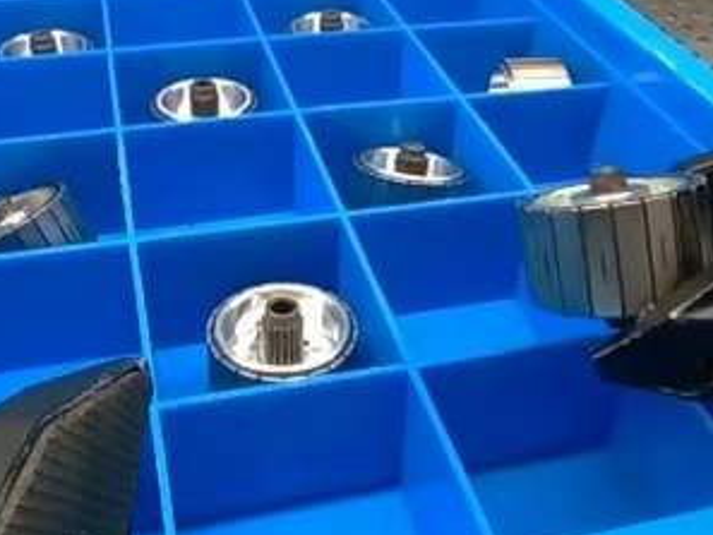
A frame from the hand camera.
- Has the spot at (x=613, y=248) got more than 9 centimeters of space between it and the camera? Return a boolean.
- True
- Any idea how far the blue tray at (x=301, y=507) is from the spot at (x=126, y=502)?
- 11.4 centimeters
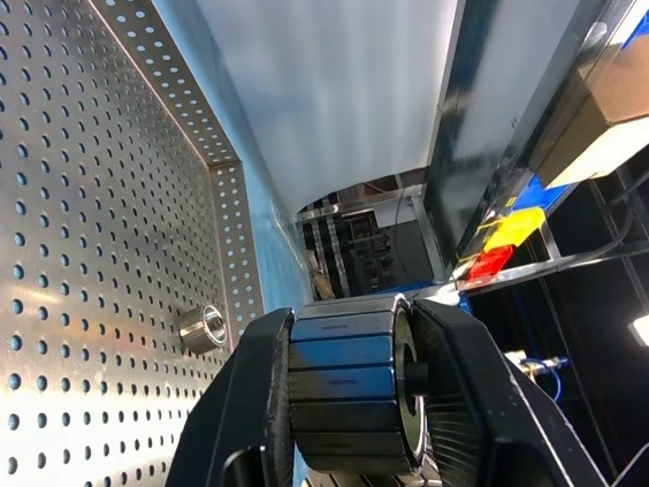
- Has the ribbed metal roller at (x=349, y=387) got more than 20 centimeters of space between it and the camera? Return a boolean.
- False
- Any idea how far the ribbed metal roller at (x=349, y=387) is from the spot at (x=468, y=417)?
- 2.7 centimeters
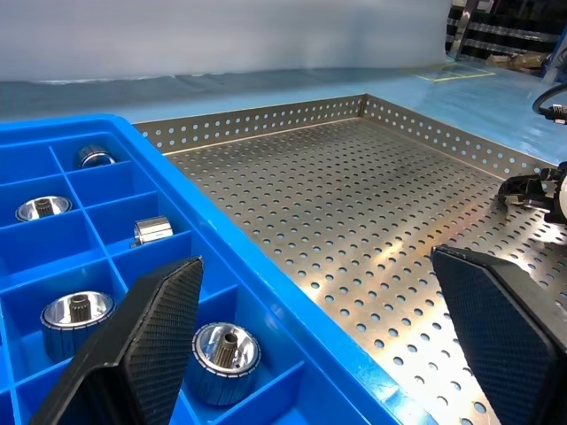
- Has the roller at (x=226, y=353) got more than 30 centimeters of space between it and the camera? Return a boolean.
- False
- Any idea how far the roller at (x=226, y=353) is from the spot at (x=215, y=389)?
- 1.7 centimeters
